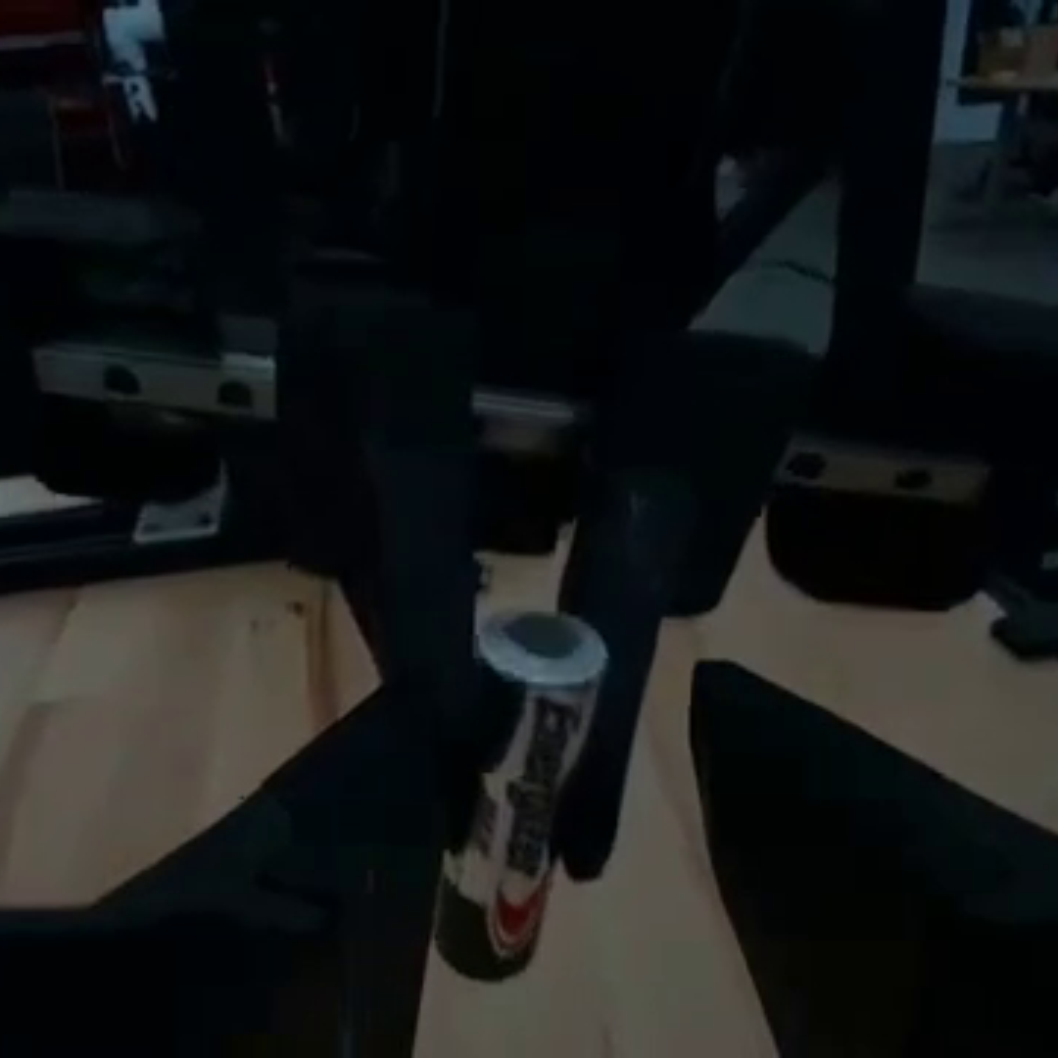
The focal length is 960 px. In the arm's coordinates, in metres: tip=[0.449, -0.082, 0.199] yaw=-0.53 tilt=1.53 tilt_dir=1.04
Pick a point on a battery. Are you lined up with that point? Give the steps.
Battery: pixel (542, 648)
Going straight down, the gripper lands at: (573, 704)
Gap right in the picture ~ -0.004 m
Gap up in the picture ~ 0.006 m
Picture right, in the arm's axes = (cos(yaw), sin(yaw)) = (cos(-0.53), sin(-0.53)) = (0.863, -0.506)
Picture up, in the arm's axes = (-sin(yaw), cos(yaw)) = (0.506, 0.863)
Move = gap right * picture right + gap up * picture up = -0.004 * (0.863, -0.506) + 0.006 * (0.506, 0.863) = (0.000, 0.007) m
Goal = tip + move = (0.449, -0.082) + (0.000, 0.007) = (0.449, -0.075) m
Length of the move = sqrt(0.000**2 + 0.007**2) = 0.007 m
Lined up (within 0.02 m)? 0.007 < 0.02, so yes
